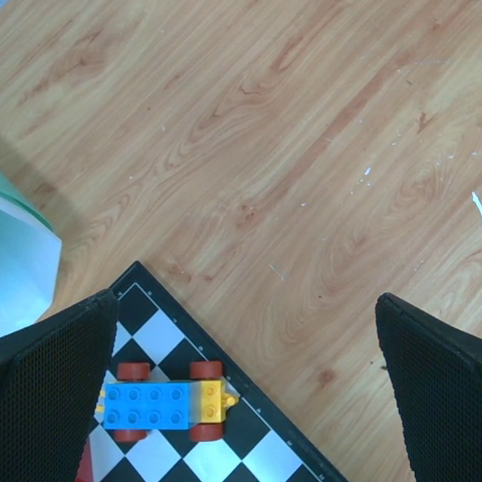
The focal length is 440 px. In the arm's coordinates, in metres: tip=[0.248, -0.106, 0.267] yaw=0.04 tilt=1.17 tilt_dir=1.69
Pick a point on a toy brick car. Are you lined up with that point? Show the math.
Toy brick car: at (146, 406)
Going straight down, the gripper lands at: (296, 346)
Offset right in the image ≈ -0.102 m
Offset up in the image ≈ -0.049 m
Image right, in the arm's axes = (cos(yaw), sin(yaw)) = (cos(0.04), sin(0.04)) = (0.999, 0.040)
Image up, in the arm's axes = (-sin(yaw), cos(yaw)) = (-0.040, 0.999)
Move = offset right · image right + offset up · image up = -0.102 · (0.999, 0.040) + (-0.049) · (-0.040, 0.999) = (-0.100, -0.053) m
New position = tip + move = (0.248, -0.106) + (-0.100, -0.053) = (0.148, -0.159) m
Length of the move = √((-0.100)² + (-0.053)²) = 0.113 m
Lined up (within 0.02 m)? 0.113 ≥ 0.02, so no
